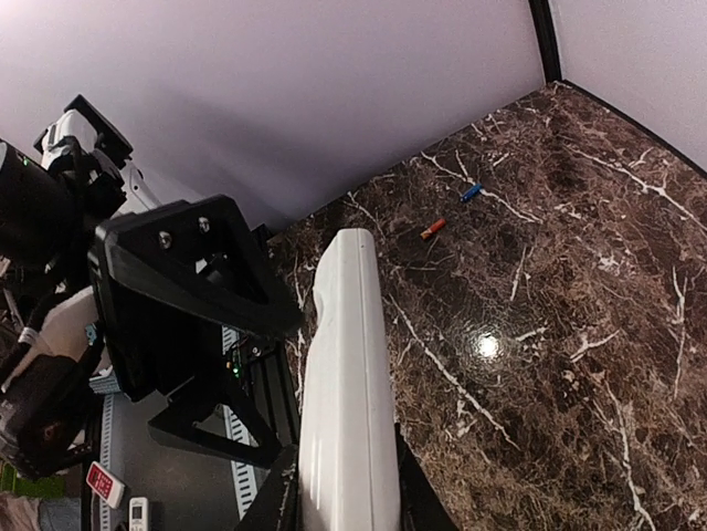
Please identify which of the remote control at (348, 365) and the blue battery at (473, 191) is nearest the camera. the remote control
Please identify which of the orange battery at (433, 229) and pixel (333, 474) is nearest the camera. pixel (333, 474)
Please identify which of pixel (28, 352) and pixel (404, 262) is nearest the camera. pixel (28, 352)
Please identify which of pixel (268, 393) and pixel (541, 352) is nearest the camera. pixel (541, 352)
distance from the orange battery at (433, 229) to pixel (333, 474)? 52.4 centimetres
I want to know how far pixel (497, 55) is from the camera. 63.5 centimetres
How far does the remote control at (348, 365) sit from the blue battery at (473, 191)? 54.2 centimetres
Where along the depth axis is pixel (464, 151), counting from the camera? 64.1 centimetres
